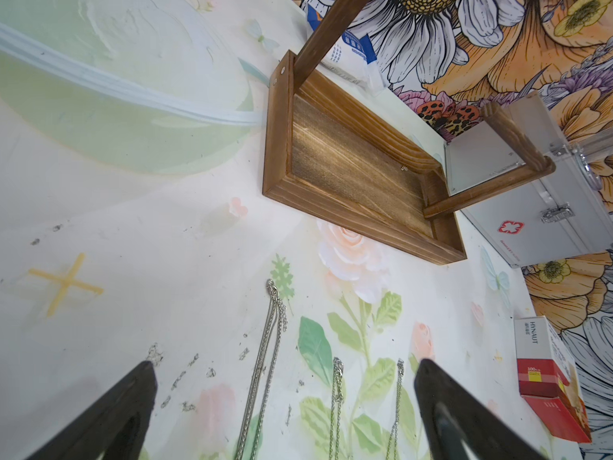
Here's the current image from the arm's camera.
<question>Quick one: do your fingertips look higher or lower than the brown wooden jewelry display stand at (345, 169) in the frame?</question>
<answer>Lower.</answer>
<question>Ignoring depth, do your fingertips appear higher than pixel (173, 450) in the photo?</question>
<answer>Yes.</answer>
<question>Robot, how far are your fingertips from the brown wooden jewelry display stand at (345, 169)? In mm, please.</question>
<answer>About 267 millimeters.</answer>
